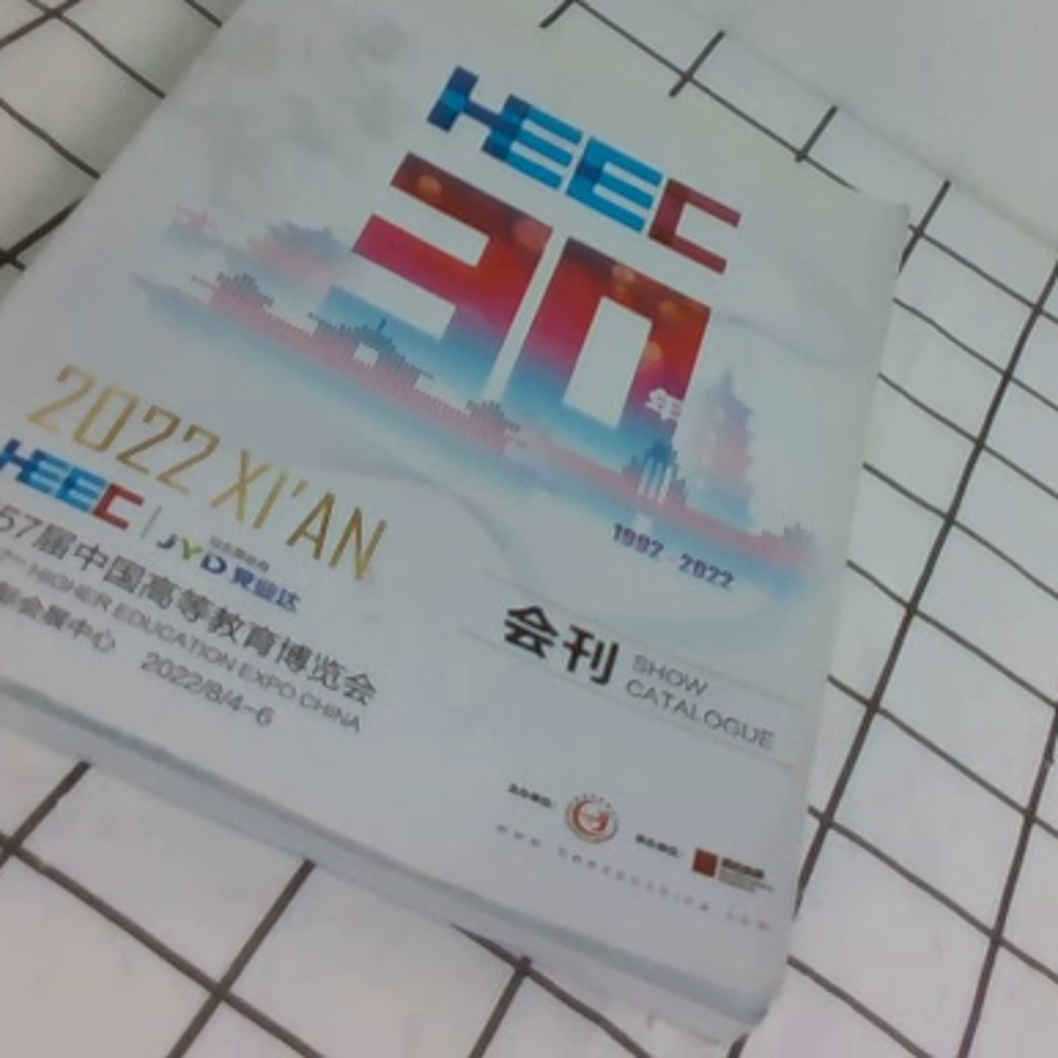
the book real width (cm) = 21.3
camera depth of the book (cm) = 39.1
